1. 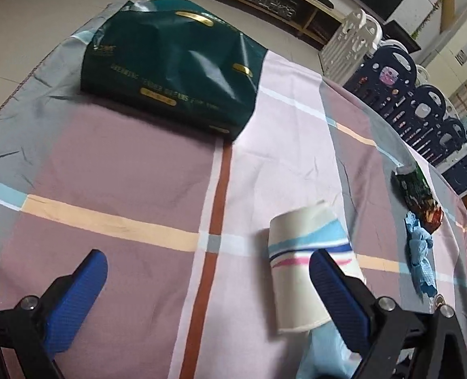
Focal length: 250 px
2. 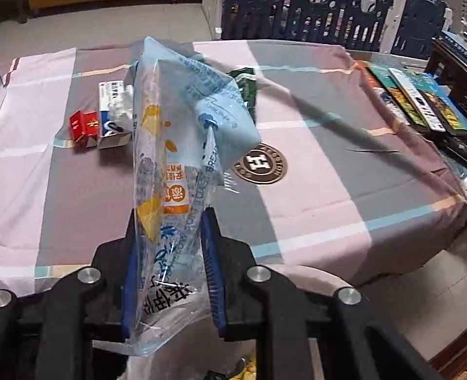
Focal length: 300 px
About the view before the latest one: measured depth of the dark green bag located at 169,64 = 17.2 cm.
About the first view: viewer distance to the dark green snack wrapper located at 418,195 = 32.6 cm.
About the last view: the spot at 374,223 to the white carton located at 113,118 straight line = 38.0 cm.
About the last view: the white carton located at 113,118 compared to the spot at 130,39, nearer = The white carton located at 113,118.
